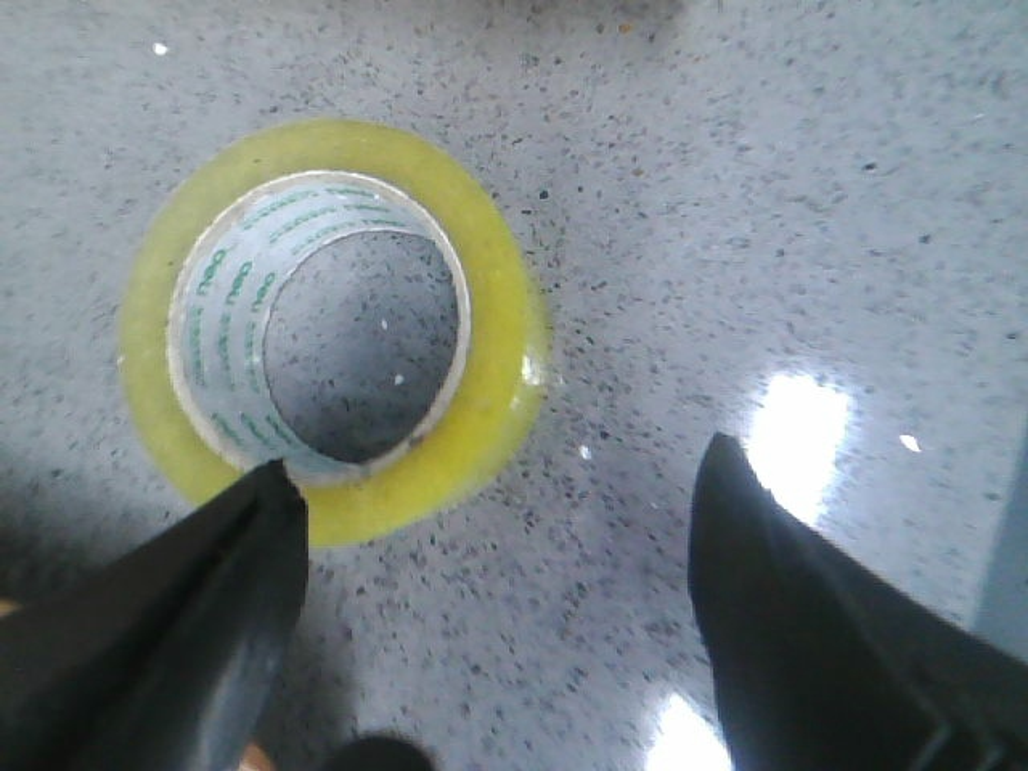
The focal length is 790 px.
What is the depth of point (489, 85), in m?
0.26
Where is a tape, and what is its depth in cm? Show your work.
Position in the image: (294, 188)
Edges: (133, 420), (514, 244)
Apparent size = √((514 − 133)² + (420 − 244)²) = 420 px
True size ≈ 11.0 cm
Distance = focal length × true size ÷ apparent size = 790 × 11.0 ÷ 420 = 20.7 cm
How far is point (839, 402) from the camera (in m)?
0.23
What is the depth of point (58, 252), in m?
0.27
